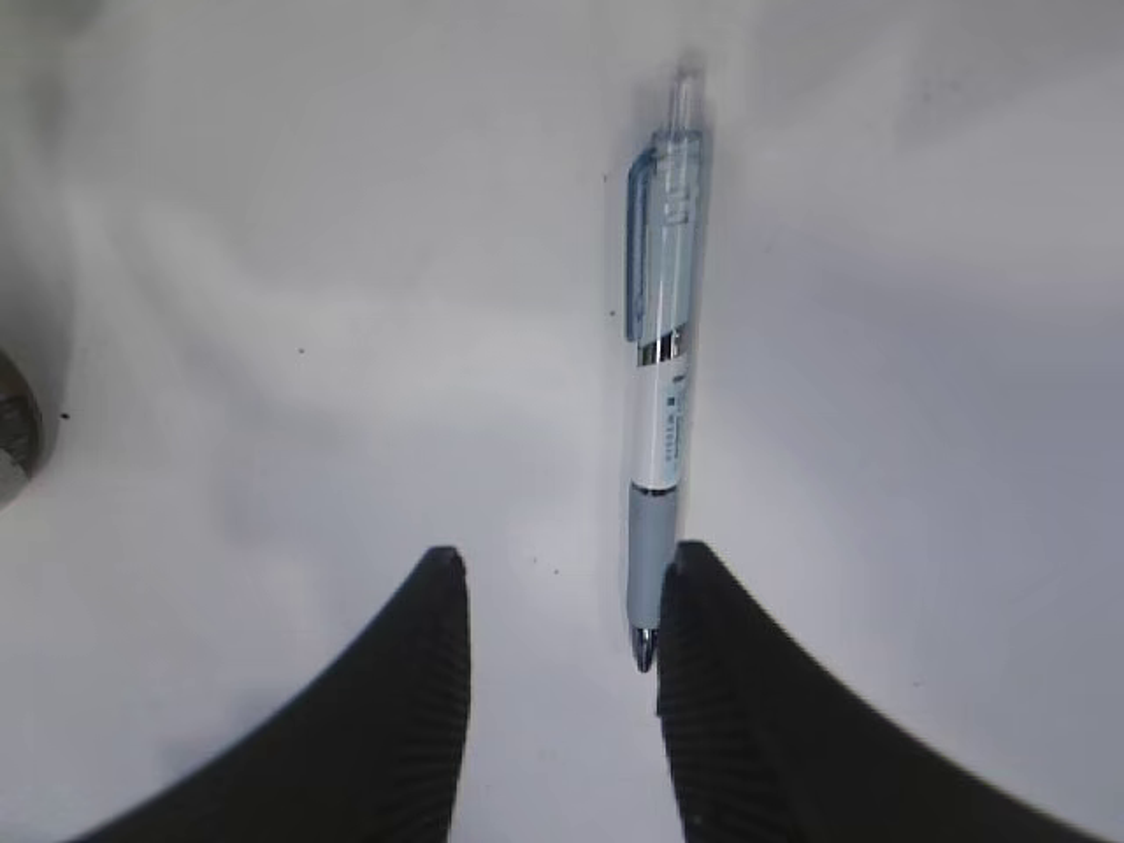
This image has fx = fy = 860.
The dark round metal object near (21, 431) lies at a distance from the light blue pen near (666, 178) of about 7.7 in.
